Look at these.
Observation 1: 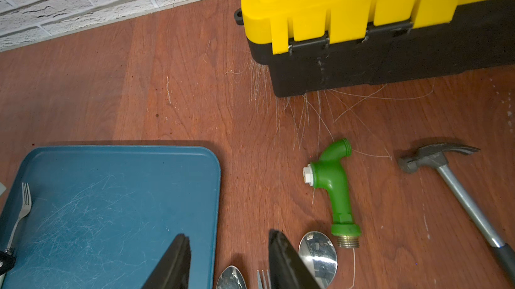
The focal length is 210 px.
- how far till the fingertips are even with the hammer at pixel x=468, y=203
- 8.5 centimeters in the pointing direction.
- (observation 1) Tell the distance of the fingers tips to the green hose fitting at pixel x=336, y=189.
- I'd put it at 16.3 centimeters.
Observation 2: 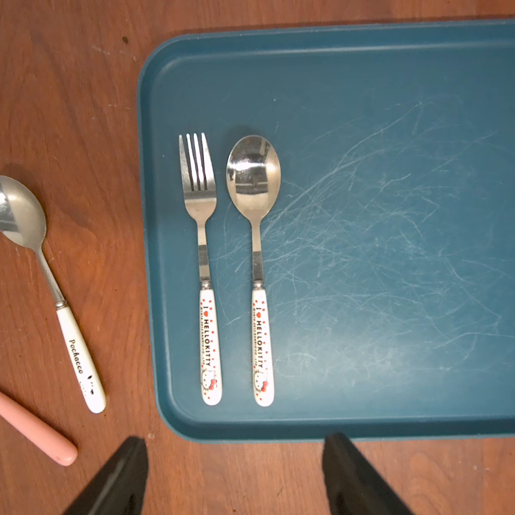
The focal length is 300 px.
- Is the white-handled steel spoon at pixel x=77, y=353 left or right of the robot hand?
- Easy: left.
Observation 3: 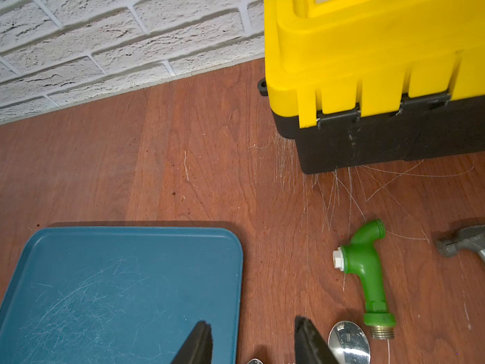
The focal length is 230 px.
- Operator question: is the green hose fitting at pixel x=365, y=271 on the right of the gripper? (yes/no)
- yes
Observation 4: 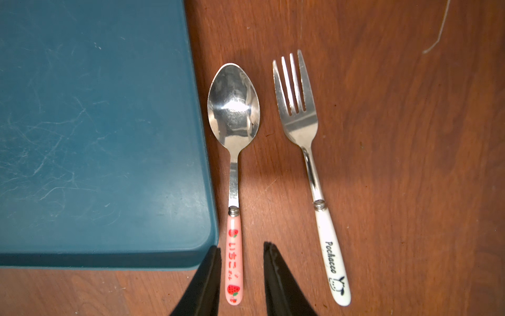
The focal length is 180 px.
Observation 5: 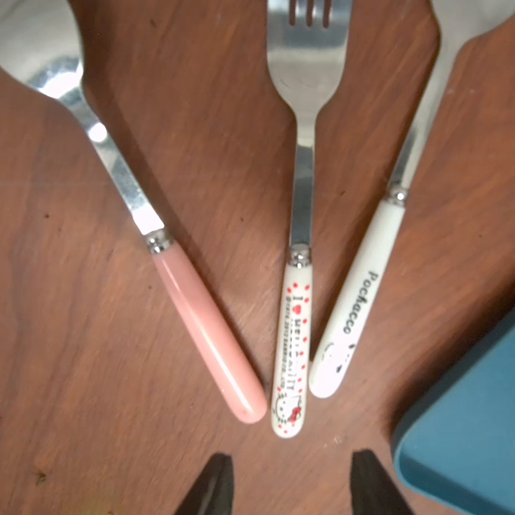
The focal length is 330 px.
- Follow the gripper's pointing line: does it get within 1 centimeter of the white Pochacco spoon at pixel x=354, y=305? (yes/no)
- no
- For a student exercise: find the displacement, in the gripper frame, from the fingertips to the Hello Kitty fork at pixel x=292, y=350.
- Go 0.2 centimeters to the left, 0.6 centimeters up and 3.6 centimeters forward.
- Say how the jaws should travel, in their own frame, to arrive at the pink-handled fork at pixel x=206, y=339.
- Looks like 3.3 centimeters to the left, 1.3 centimeters up and 3.3 centimeters forward.
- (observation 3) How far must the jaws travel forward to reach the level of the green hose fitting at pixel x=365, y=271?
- 10.8 centimeters or so.
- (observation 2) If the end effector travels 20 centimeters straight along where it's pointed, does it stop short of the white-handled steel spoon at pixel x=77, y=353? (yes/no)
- no
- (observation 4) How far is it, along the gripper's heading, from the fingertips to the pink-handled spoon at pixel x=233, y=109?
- About 4.6 centimeters.
